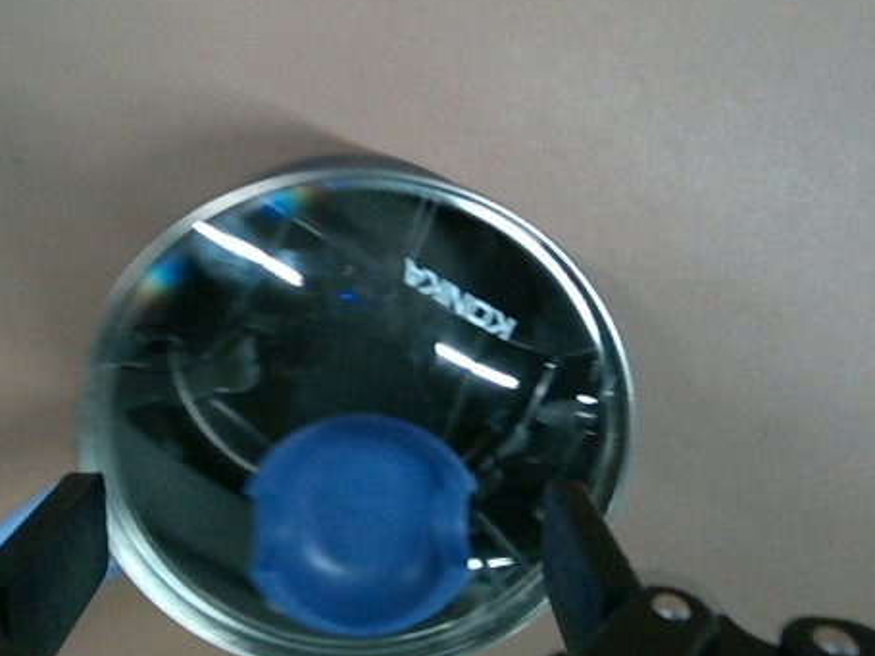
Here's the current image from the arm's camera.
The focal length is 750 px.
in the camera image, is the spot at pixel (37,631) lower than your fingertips Yes.
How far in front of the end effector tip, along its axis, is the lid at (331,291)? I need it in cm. 7.2cm.
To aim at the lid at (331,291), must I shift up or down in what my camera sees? Up.
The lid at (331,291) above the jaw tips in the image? Yes.
